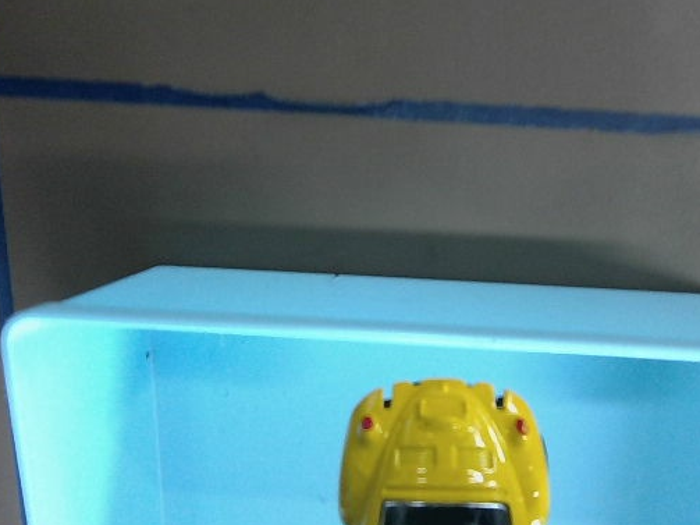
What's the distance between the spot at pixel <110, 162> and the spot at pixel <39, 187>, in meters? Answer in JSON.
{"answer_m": 0.041}
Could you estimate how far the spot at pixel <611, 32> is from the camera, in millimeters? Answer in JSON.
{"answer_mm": 282}
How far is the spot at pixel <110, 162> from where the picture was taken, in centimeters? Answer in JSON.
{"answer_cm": 32.7}
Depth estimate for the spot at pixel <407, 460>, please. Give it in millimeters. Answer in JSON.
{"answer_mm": 147}
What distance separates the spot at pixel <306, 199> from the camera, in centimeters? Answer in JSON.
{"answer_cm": 31.8}
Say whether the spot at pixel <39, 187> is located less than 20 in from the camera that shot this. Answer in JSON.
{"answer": true}
